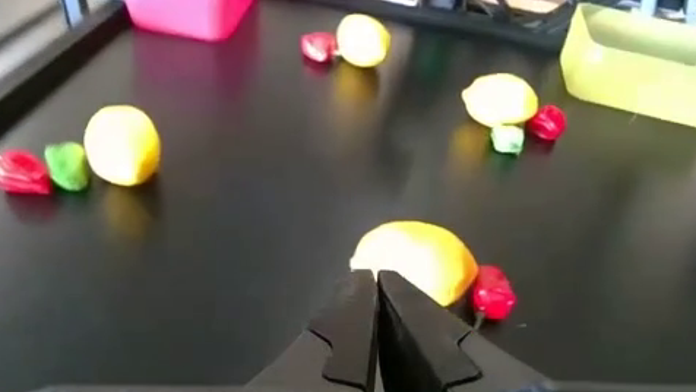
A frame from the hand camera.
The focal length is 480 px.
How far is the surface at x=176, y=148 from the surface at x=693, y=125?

555 mm

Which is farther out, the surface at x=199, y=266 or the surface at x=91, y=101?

the surface at x=91, y=101

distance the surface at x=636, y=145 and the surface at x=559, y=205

161 mm

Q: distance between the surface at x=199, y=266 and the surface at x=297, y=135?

166 mm

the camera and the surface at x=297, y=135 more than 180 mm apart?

yes

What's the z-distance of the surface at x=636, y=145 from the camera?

503 mm

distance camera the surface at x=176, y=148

400 mm

